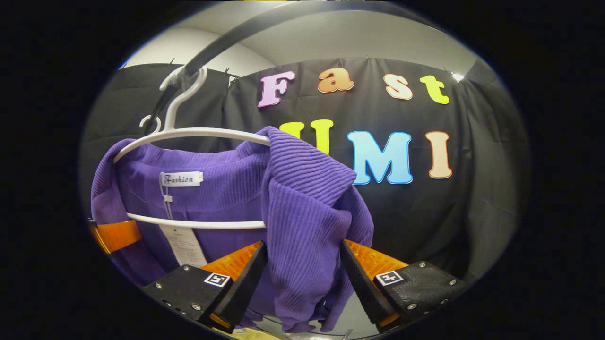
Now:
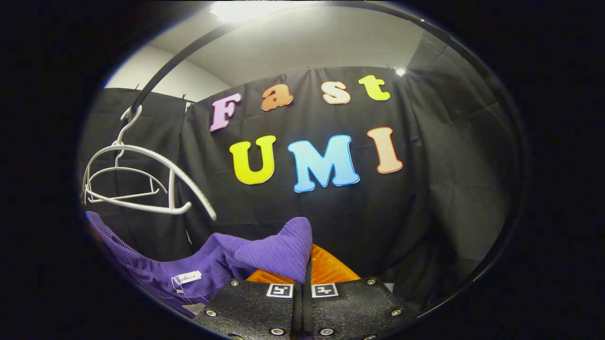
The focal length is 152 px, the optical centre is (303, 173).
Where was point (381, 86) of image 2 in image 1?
[441, 88]
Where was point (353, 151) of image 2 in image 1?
[411, 151]
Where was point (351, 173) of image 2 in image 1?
[406, 172]
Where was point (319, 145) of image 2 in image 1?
[379, 139]
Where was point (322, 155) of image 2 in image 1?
[382, 149]
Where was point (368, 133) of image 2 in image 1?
[427, 135]
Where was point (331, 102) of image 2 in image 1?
[393, 95]
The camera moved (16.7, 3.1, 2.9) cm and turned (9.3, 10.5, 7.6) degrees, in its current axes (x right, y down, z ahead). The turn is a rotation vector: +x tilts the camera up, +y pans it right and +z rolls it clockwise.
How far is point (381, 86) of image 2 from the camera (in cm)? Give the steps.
Match in image 1: (441, 88)
Lens distortion: too large to triangulate
Depth ~ 70.7 cm
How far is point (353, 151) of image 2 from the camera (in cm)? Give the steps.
Match in image 1: (411, 151)
Lens distortion: too large to triangulate
Depth ~ 71.4 cm
